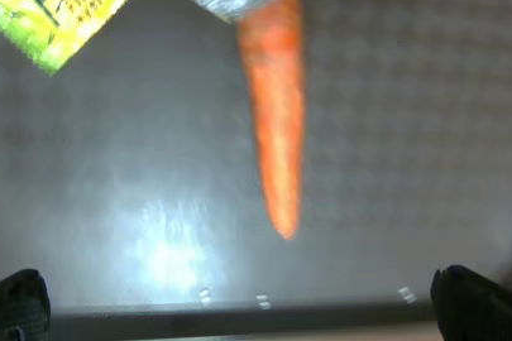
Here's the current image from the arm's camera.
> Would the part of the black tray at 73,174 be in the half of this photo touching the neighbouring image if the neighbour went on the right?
no
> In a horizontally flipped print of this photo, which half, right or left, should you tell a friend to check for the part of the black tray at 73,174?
right
